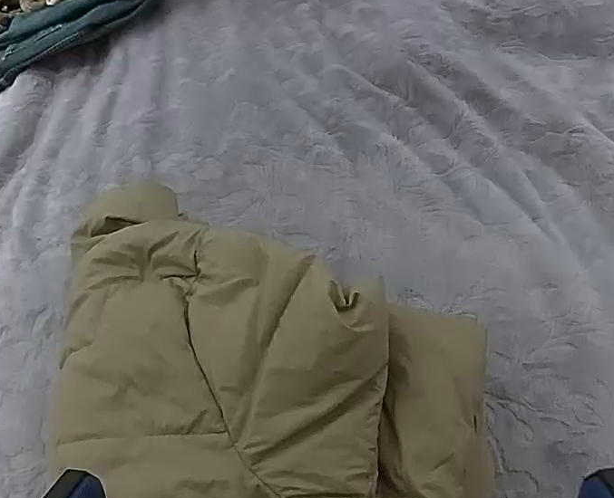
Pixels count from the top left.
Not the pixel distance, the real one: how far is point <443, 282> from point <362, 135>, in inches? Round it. They're about 9 in apart.
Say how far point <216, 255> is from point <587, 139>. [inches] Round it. Straight line: 16 in.
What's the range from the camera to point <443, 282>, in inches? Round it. Estimated at 19 in.
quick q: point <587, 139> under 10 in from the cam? No.
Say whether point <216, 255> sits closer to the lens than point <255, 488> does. No.
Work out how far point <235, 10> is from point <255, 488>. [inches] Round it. 29 in
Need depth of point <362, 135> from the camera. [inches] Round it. The depth is 24 in.
